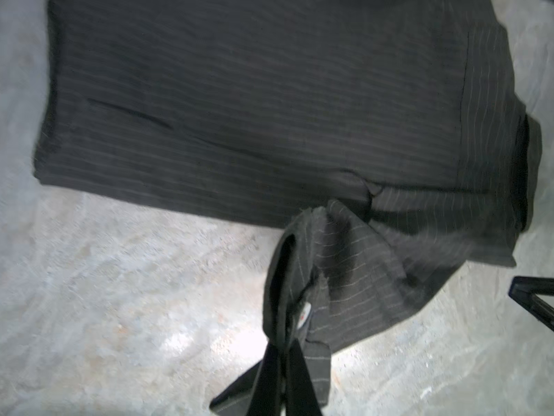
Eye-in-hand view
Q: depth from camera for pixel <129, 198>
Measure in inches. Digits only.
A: 11.3
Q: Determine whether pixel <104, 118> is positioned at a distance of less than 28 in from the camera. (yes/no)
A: yes
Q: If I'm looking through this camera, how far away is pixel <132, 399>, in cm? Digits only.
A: 27.8
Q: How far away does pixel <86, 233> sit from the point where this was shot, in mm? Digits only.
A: 280
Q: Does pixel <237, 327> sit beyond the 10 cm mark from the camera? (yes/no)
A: yes
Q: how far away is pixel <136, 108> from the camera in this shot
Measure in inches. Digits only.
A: 11.6
